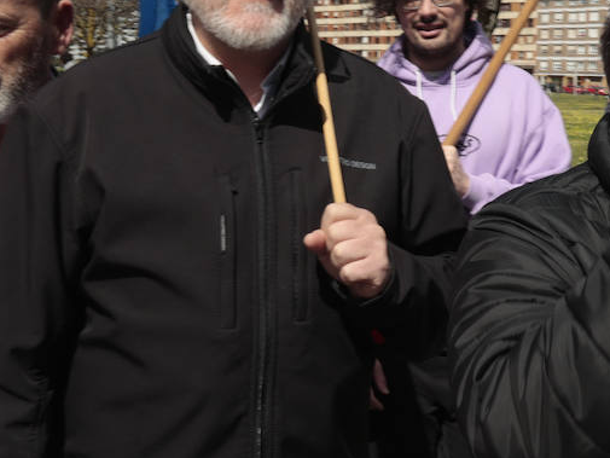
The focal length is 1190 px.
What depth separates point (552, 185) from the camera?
173cm

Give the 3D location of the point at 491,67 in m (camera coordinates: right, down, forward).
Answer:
(0.56, -0.49, 3.61)

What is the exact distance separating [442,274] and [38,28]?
97 cm

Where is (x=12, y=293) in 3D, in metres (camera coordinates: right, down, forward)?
(-0.48, 0.11, 1.95)

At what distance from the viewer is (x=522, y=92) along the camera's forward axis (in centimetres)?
424

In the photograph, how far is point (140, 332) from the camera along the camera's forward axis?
6.42ft

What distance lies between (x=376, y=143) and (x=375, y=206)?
12 cm

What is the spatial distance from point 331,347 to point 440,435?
130 cm

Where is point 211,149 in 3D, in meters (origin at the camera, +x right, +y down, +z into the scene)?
(-0.16, -0.13, 2.01)

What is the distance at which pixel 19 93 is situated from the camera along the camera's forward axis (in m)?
2.39

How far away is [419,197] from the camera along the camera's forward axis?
88.3 inches

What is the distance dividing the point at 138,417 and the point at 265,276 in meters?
0.31

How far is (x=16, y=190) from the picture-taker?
6.48 feet

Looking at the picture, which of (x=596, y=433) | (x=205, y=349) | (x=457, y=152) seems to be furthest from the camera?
(x=457, y=152)

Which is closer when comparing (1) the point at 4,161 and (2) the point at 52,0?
(1) the point at 4,161

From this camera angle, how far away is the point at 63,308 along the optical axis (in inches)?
78.3

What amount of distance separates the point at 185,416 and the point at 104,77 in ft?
1.93

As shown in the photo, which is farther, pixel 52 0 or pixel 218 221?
pixel 52 0

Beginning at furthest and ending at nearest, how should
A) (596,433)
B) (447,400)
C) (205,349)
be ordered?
(447,400) > (205,349) > (596,433)

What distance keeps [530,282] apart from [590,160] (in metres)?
0.25

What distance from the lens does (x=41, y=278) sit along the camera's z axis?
6.40 feet

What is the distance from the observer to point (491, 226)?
1687 mm

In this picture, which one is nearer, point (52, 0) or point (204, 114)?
point (204, 114)
